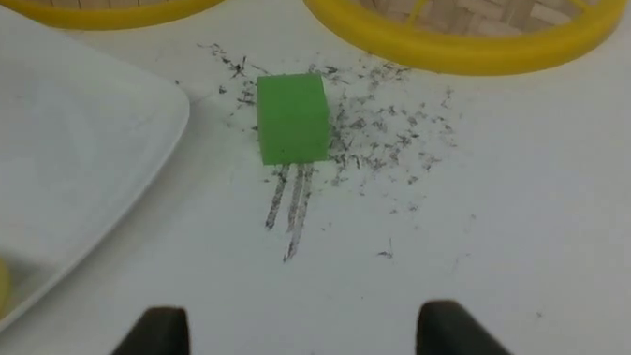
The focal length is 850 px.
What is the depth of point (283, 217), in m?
0.426
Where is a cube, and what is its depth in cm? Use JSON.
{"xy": [292, 102], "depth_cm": 43.8}
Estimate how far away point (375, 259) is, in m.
0.407
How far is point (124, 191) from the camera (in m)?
0.428
